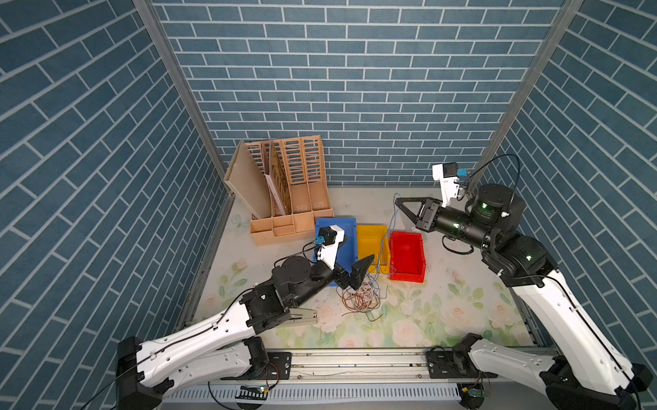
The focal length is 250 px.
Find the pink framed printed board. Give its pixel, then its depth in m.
(274, 180), 0.904 m
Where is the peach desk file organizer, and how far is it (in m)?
(289, 174), 1.161 m
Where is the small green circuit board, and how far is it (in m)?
(476, 393), 0.718 m
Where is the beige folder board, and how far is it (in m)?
(244, 174), 0.990 m
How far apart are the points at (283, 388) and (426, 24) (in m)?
1.144
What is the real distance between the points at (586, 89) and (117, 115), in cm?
123.3
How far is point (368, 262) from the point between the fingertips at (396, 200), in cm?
15.7
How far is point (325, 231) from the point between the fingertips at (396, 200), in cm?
18.0
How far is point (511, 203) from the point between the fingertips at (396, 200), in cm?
22.7
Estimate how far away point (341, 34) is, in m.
0.773
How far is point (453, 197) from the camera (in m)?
0.513
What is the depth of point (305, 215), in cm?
101.8
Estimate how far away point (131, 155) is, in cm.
67.7
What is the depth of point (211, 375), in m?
0.553
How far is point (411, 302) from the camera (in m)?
0.880
